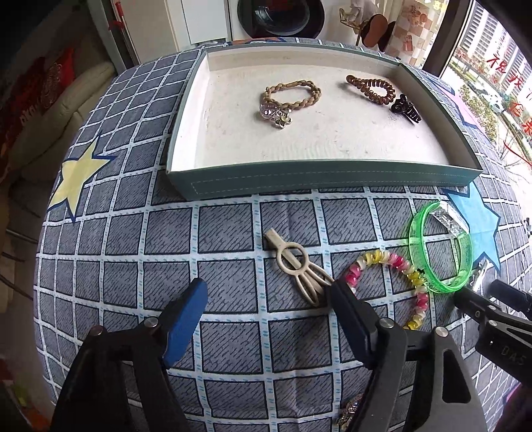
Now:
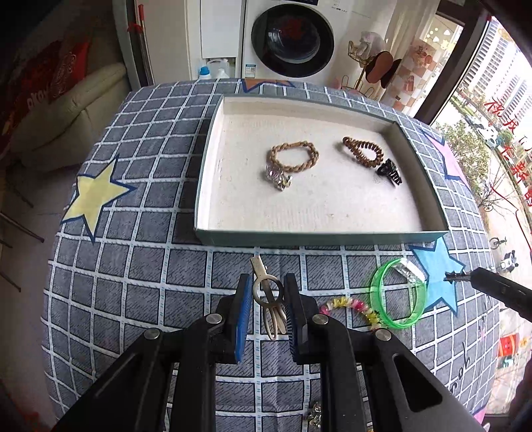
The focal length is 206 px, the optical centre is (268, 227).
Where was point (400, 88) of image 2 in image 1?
[399, 48]
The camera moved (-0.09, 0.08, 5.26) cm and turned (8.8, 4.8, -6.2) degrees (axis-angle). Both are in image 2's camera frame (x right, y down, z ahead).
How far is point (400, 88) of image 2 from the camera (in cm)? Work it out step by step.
Match in image 1: (399, 48)
Lens distortion: too large to triangulate
Depth by eye: about 66.5 cm
